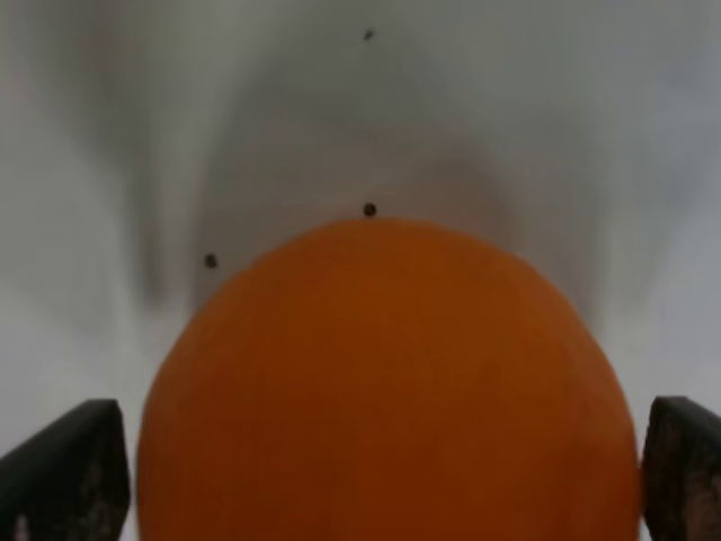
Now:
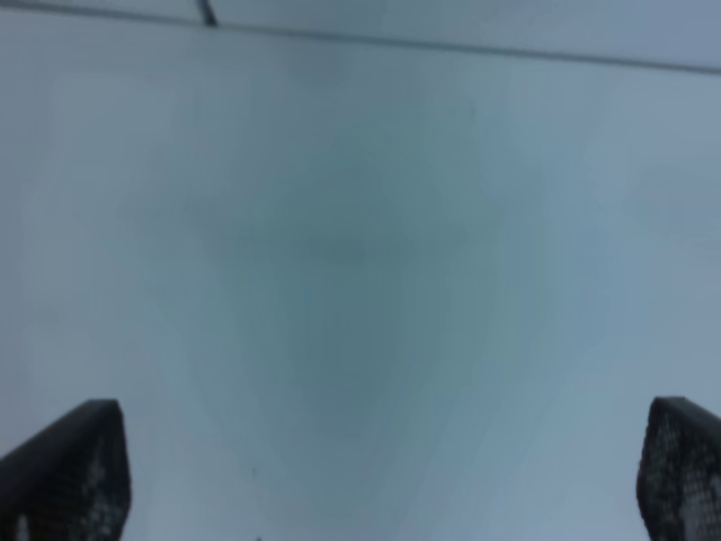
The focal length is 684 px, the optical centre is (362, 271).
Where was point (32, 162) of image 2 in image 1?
out of view
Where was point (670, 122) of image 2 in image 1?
out of view
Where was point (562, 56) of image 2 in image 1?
out of view
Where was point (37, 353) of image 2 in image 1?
out of view
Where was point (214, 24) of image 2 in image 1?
out of view
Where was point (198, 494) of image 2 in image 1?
[207, 65]
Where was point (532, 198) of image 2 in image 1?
out of view
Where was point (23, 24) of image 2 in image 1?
out of view
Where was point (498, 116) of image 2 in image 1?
out of view
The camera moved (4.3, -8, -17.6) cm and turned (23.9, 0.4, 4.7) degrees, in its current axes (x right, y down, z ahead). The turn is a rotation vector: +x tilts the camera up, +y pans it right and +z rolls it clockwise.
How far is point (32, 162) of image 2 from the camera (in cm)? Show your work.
Match in image 1: out of view, so can't triangulate
Depth ≈ 30.9 cm
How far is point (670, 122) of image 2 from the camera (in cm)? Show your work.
Match in image 1: out of view, so can't triangulate
Depth ≈ 32.3 cm
